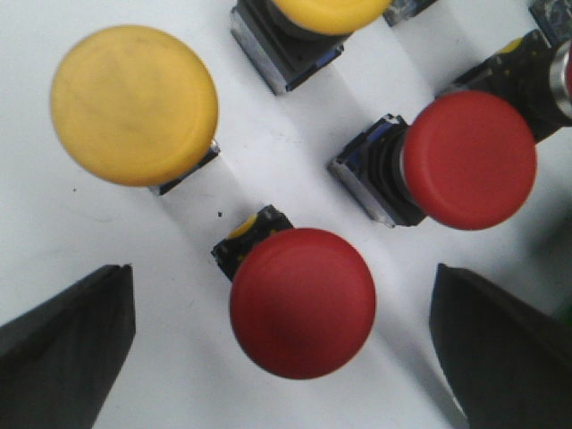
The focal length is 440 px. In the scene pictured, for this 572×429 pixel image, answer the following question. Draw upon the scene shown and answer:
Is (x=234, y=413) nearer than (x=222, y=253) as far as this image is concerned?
No

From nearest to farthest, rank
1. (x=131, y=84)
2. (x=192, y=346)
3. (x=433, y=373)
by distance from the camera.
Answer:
(x=131, y=84) < (x=192, y=346) < (x=433, y=373)

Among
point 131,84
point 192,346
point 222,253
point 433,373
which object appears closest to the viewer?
point 131,84

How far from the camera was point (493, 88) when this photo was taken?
0.16 meters

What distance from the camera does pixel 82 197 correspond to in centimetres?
16.9

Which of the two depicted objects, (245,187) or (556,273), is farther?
(556,273)

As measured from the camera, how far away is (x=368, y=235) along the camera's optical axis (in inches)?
7.58

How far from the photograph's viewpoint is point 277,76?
0.17m

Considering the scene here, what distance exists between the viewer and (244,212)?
18.2cm

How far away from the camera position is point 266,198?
0.18 m

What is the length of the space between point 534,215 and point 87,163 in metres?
0.20

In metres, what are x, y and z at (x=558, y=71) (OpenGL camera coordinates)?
(0.083, 0.038, -0.136)

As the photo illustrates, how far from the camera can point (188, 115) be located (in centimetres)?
10.4

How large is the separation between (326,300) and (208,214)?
82 mm

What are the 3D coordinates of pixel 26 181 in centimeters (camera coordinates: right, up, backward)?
(-9.7, 0.5, -16.5)

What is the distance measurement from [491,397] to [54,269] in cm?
15.3

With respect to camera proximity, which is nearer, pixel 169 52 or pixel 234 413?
pixel 169 52

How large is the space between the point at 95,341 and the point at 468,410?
0.07 meters

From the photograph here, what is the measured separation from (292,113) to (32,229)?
11.0 cm

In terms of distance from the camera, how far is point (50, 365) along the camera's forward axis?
0.07m

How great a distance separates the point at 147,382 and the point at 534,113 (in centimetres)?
17.7

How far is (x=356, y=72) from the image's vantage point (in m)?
0.19

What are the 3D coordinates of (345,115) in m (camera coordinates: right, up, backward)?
(0.025, 0.034, -0.190)
